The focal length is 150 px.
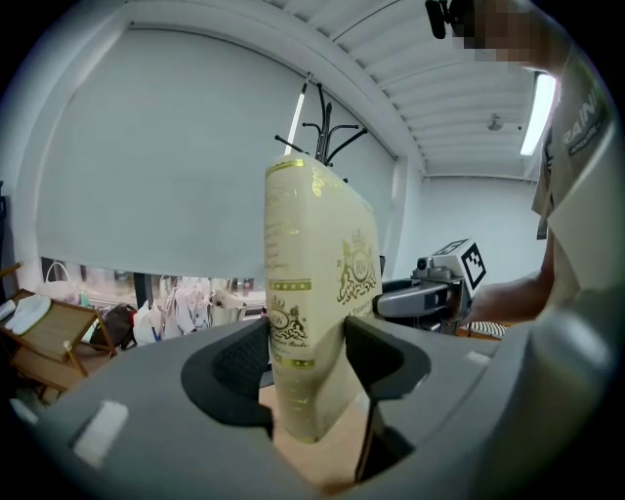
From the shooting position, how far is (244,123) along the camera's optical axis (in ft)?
2.482

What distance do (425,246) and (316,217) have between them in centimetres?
324.7

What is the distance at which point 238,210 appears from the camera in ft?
2.819

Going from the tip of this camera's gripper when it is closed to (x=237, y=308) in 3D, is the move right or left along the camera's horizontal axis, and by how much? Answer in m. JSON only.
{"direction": "left", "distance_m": 0.430}

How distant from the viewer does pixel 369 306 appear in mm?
123

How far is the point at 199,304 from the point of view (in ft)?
2.299

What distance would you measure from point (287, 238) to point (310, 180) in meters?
0.041

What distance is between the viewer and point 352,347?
0.269ft

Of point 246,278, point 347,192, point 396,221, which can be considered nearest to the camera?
point 347,192

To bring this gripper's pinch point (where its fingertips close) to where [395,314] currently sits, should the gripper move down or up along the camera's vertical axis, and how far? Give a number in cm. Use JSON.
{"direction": "down", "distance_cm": 2.4}

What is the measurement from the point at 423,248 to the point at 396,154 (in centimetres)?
179.3

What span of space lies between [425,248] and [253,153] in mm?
3128

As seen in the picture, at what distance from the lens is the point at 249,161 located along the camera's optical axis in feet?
2.753

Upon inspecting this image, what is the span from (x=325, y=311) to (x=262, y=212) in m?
0.962

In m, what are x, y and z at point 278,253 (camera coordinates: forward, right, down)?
(0.084, -0.017, 0.004)

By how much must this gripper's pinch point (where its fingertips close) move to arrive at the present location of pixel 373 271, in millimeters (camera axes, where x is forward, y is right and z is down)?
(23, 55, -29)

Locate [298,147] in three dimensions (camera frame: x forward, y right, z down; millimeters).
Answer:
(555, -40, -417)

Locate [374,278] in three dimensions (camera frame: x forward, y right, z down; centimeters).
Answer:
(13.3, 6.4, 3.1)

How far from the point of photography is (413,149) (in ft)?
6.015

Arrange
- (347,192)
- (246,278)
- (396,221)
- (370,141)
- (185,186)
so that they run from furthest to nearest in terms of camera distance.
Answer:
(396,221) > (370,141) > (246,278) > (185,186) > (347,192)

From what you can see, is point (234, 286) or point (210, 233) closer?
point (210, 233)

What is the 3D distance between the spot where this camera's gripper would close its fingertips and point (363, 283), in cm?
4.6

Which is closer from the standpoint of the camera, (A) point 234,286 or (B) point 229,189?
(B) point 229,189

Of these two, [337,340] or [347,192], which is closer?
[337,340]

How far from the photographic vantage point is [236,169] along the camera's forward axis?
31.60 inches

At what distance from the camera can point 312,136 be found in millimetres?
1064

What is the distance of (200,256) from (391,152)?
8.824 ft
